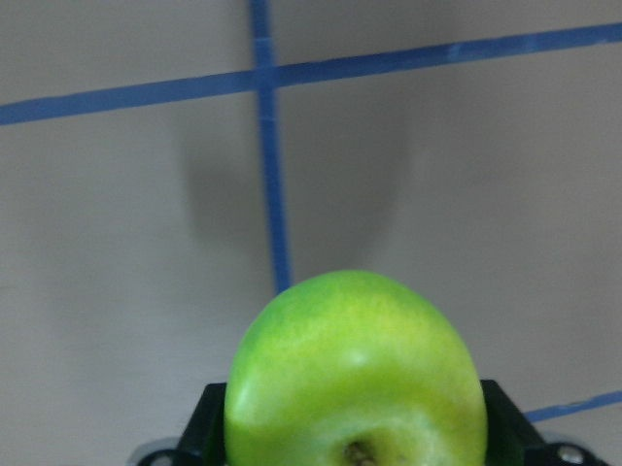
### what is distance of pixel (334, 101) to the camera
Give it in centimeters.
approx. 23.2 centimeters

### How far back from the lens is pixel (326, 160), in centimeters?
approx. 23.9 centimeters

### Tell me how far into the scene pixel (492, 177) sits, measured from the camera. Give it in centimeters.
approx. 25.6 centimeters

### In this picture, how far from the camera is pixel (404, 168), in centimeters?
approx. 24.7 centimeters

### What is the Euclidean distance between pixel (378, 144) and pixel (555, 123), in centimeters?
approx. 10.3 centimeters

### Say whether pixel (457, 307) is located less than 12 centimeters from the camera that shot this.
no

